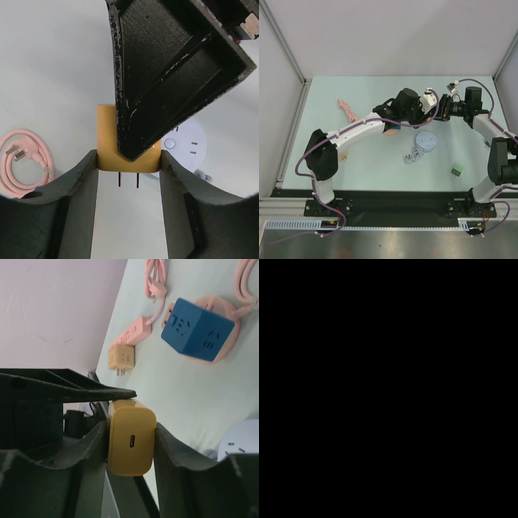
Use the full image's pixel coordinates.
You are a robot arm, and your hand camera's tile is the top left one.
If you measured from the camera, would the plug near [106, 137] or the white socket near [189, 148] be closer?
The plug.
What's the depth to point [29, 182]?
34.5 centimetres.
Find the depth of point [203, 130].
28.8 centimetres.
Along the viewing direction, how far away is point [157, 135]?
11.4 centimetres.
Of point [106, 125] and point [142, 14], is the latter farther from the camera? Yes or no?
No.
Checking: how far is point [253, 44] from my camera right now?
32.1 centimetres.
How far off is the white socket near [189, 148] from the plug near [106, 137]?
18.2 centimetres.
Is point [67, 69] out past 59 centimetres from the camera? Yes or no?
No.
